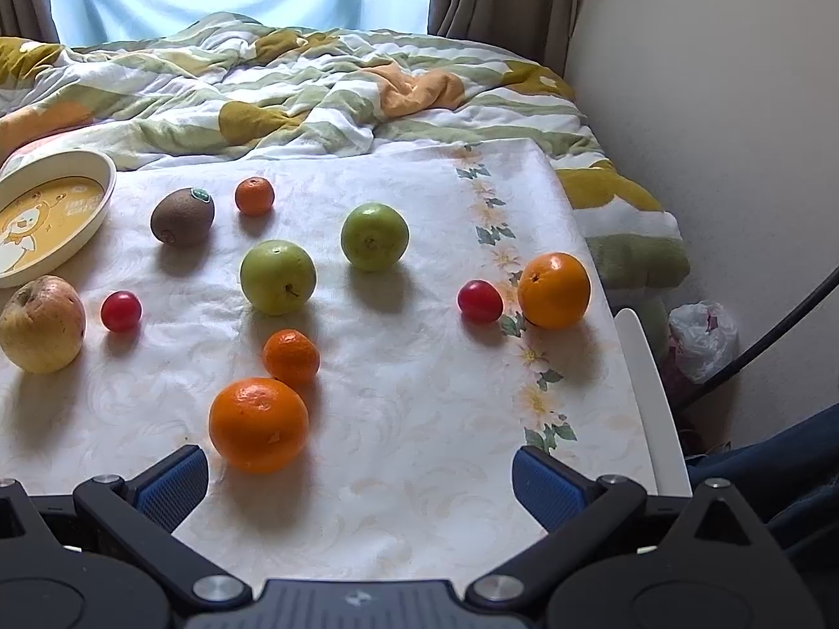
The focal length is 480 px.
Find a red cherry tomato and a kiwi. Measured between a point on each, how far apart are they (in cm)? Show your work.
Red cherry tomato: at (480, 302), depth ≈ 33.6 cm
Kiwi: at (181, 221), depth ≈ 35.9 cm
Gap across the image ≈ 23.9 cm
Depth gap = 35.9 − 33.6 = 2.3 cm
Distance = √(gap across the image² + depth gap²) = √(23.9² + 2.3²) = 24.0 cm
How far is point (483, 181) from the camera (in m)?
0.454
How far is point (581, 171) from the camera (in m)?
0.627
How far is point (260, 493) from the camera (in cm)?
26.8
